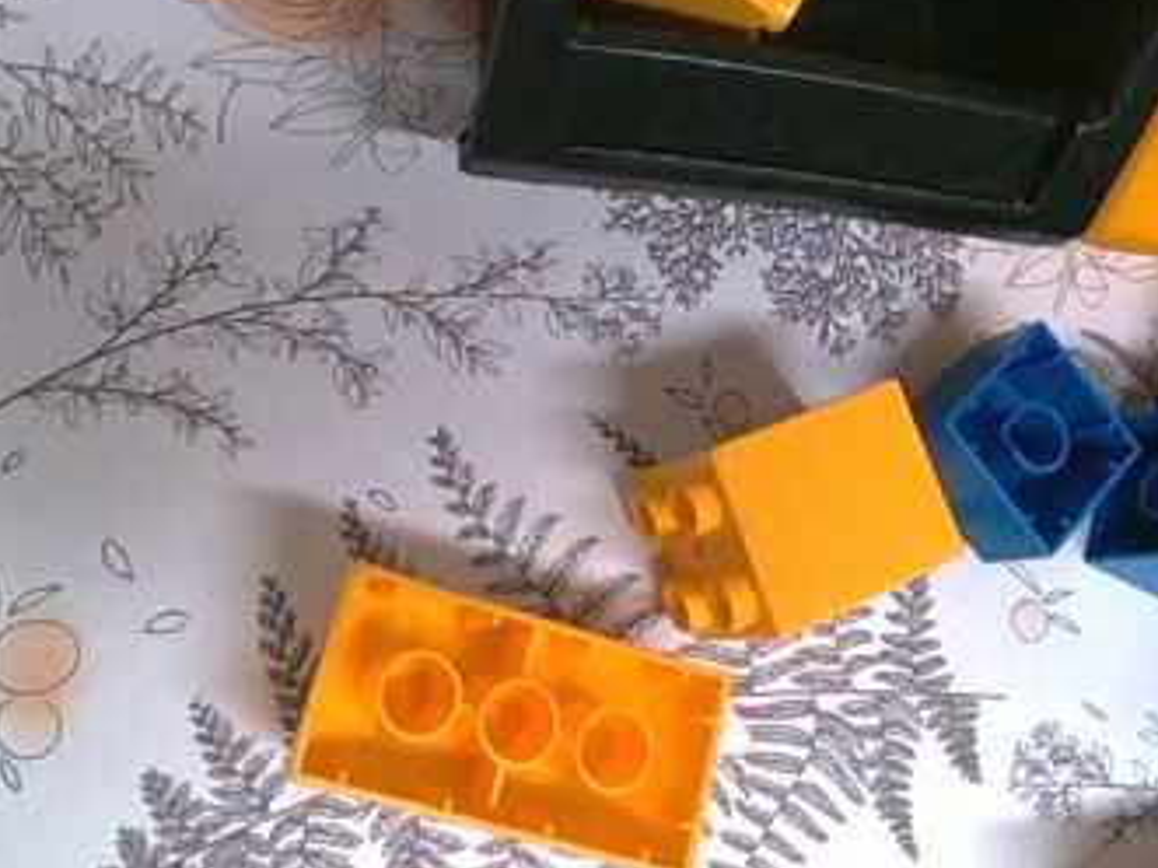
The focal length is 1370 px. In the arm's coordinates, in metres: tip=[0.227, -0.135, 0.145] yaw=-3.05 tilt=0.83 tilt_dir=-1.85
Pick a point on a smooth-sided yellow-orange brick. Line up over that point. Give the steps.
Smooth-sided yellow-orange brick: at (809, 516)
Going straight down, the gripper lands at: (293, 727)
Gap right in the image ≈ 0.079 m
Gap up in the image ≈ 0.031 m
Image right, in the arm's axes = (cos(yaw), sin(yaw)) = (cos(-3.05), sin(-3.05)) = (-0.996, -0.091)
Image up, in the arm's axes = (-sin(yaw), cos(yaw)) = (0.091, -0.996)
Move = gap right × image right + gap up × image up = 0.079 × (-0.996, -0.091) + 0.031 × (0.091, -0.996) = (-0.076, -0.038) m
Target = tip + move = (0.227, -0.135) + (-0.076, -0.038) = (0.151, -0.173) m
Distance to move = √((-0.076)² + (-0.038)²) = 0.085 m
Lined up before the move (within 0.02 m)? 0.085 ≥ 0.02, so no
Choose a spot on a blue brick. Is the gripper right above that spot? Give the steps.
Blue brick: at (1026, 446)
Going straight down, the gripper lands at: (293, 727)
Gap right in the image ≈ 0.135 m
Gap up in the image ≈ 0.047 m
Image right, in the arm's axes = (cos(yaw), sin(yaw)) = (cos(-3.05), sin(-3.05)) = (-0.996, -0.091)
Image up, in the arm's axes = (-sin(yaw), cos(yaw)) = (0.091, -0.996)
Move = gap right × image right + gap up × image up = 0.135 × (-0.996, -0.091) + 0.047 × (0.091, -0.996) = (-0.130, -0.059) m
Target = tip + move = (0.227, -0.135) + (-0.130, -0.059) = (0.097, -0.194) m
Distance to move = √((-0.130)² + (-0.059)²) = 0.143 m
Lined up (within 0.02 m)? 0.143 ≥ 0.02, so no
